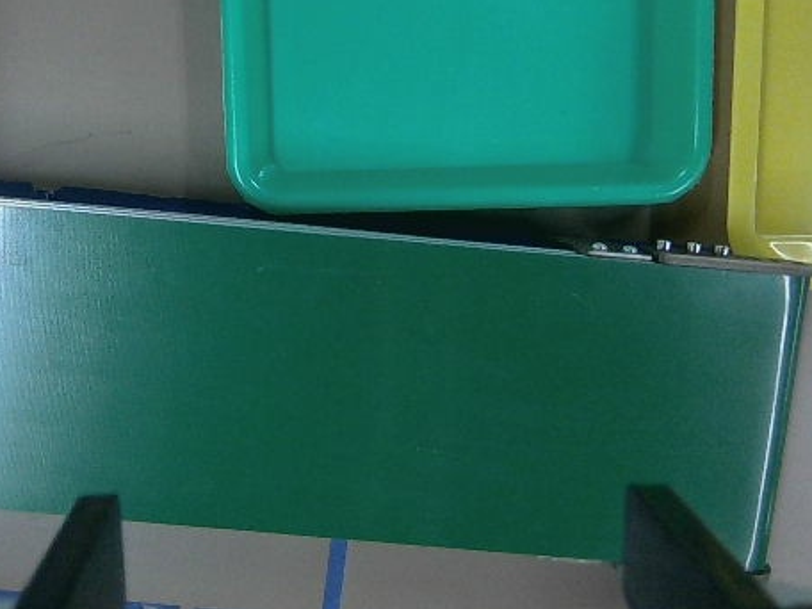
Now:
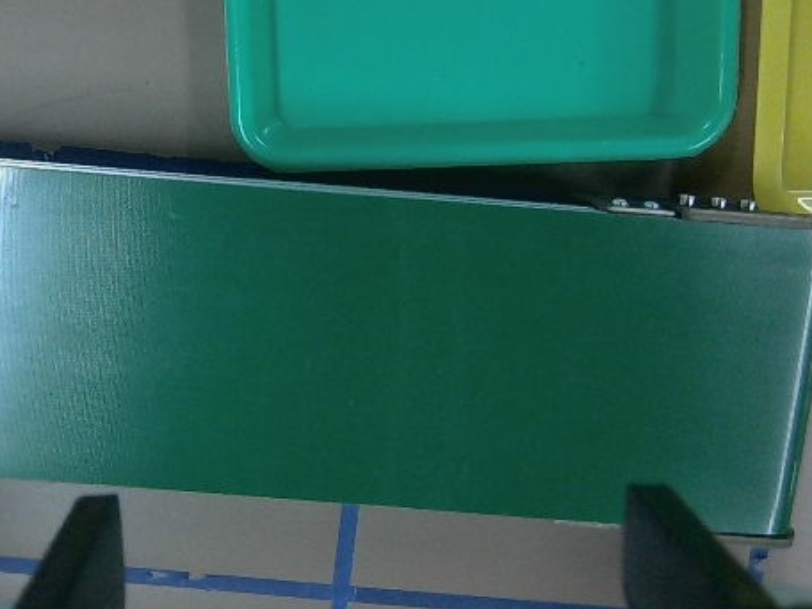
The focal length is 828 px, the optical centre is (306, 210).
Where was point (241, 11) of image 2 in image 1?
[236, 59]
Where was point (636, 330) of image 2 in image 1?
[614, 370]
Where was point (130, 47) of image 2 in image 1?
[129, 91]
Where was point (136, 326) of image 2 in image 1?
[130, 362]
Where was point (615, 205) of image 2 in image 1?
[594, 249]
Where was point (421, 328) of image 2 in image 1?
[406, 366]
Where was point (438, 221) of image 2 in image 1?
[423, 263]
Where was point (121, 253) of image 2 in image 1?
[117, 291]
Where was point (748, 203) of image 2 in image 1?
[722, 248]
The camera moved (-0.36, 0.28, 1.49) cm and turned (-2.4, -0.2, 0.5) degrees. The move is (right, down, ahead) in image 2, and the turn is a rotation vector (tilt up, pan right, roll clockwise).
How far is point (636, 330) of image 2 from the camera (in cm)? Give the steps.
Match in image 1: (614, 370)
Lens distortion: small
With the camera's turn undone = (614, 370) rotated by (2.4, 0.2, -0.5) degrees = (616, 332)
Parallax in x = 616 − 636 = -20 px
Pixels from centre = 616 − 306 = 310 px
Depth = (focal length × move right − pixels from centre × move ahead) / parallax = (828 × (-0.36) − 310 × 1.49) / (-20) = (-298.08 − 461.9) / (-20) = -759.98 / (-20) = 38.0 cm
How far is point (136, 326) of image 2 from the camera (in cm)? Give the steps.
Match in image 1: (130, 362)
Lens distortion: small
With the camera's turn undone = (130, 362) rotated by (2.4, 0.2, -0.5) degrees = (135, 328)
Parallax in y = 328 − 326 = 2 px, too small to triangulate
Depth ≈ 38.5 cm
